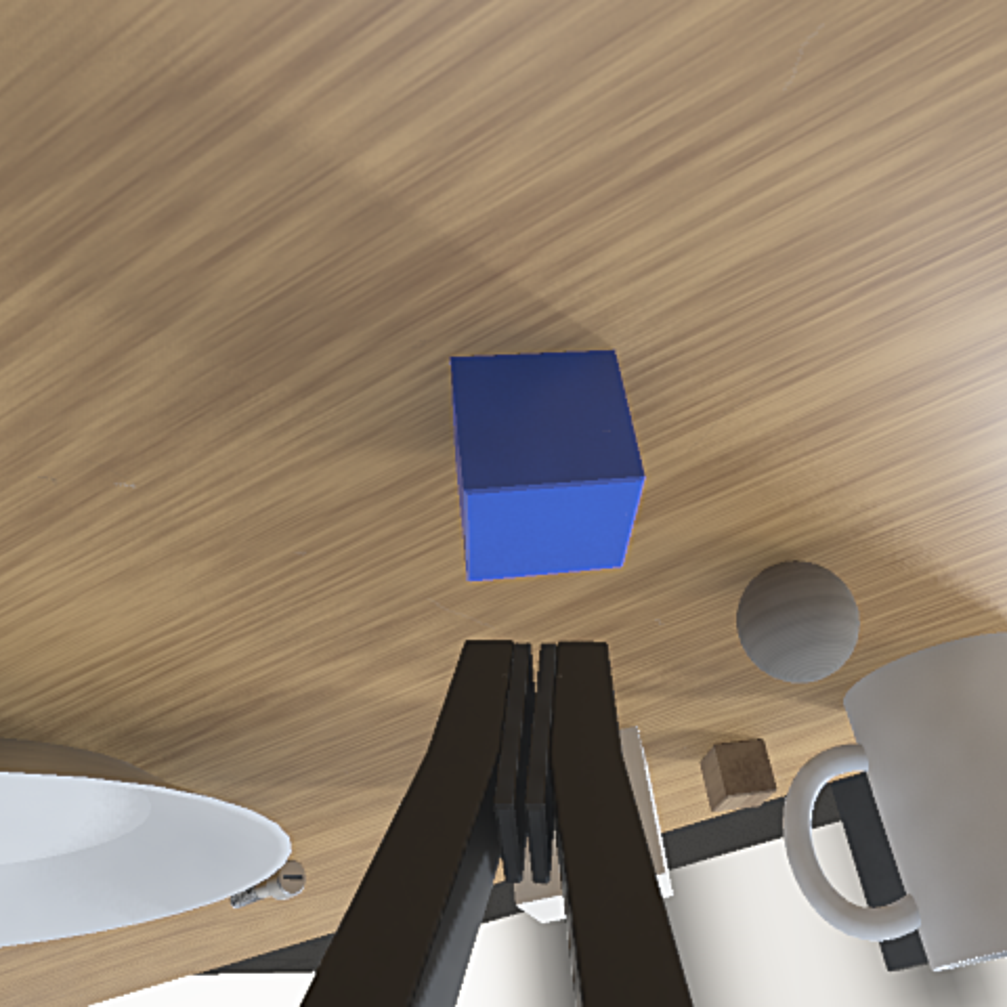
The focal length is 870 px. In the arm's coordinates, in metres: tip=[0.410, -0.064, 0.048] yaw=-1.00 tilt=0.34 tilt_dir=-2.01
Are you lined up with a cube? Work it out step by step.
Cube: at (544, 462)
Where the gripper would land: (514, 500)
Gap right in the image ≈ 0.005 m
Gap up in the image ≈ 0.003 m
Image right, in the arm's axes = (cos(yaw), sin(yaw)) = (cos(-1.00), sin(-1.00)) = (0.540, -0.841)
Image up, in the arm's axes = (-sin(yaw), cos(yaw)) = (0.841, 0.540)
Move = gap right · image right + gap up · image up = 0.005 · (0.540, -0.841) + 0.003 · (0.841, 0.540) = (0.005, -0.003) m
Goal = tip + move = (0.410, -0.064) + (0.005, -0.003) = (0.415, -0.067) m
Distance to move = √(0.005² + (-0.003)²) = 0.006 m
Lined up (within 0.02 m)? 0.006 < 0.02, so yes
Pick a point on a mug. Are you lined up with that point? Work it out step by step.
Mug: at (980, 808)
Where the gripper would land: (514, 500)
Gap right in the image ≈ 0.129 m
Gap up in the image ≈ -0.172 m
Image right, in the arm's axes = (cos(yaw), sin(yaw)) = (cos(-1.00), sin(-1.00)) = (0.540, -0.841)
Image up, in the arm's axes = (-sin(yaw), cos(yaw)) = (0.841, 0.540)
Move = gap right · image right + gap up · image up = 0.129 · (0.540, -0.841) + (-0.172) · (0.841, 0.540) = (-0.075, -0.201) m
Goal = tip + move = (0.410, -0.064) + (-0.075, -0.201) = (0.335, -0.265) m
Distance to move = √((-0.075)² + (-0.201)²) = 0.215 m
Lined up (within 0.02 m)? 0.215 ≥ 0.02, so no
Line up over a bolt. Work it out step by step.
Bolt: at (275, 886)
Where the gripper would land: (514, 500)
Gap right in the image ≈ -0.129 m
Gap up in the image ≈ -0.297 m
Image right, in the arm's axes = (cos(yaw), sin(yaw)) = (cos(-1.00), sin(-1.00)) = (0.540, -0.841)
Image up, in the arm's axes = (-sin(yaw), cos(yaw)) = (0.841, 0.540)
Move = gap right · image right + gap up · image up = -0.129 · (0.540, -0.841) + (-0.297) · (0.841, 0.540) = (-0.319, -0.052) m
Goal = tip + move = (0.410, -0.064) + (-0.319, -0.052) = (0.091, -0.116) m
Distance to move = √((-0.319)² + (-0.052)²) = 0.323 m
Lined up to begin with (within 0.02 m)? 0.323 ≥ 0.02, so no
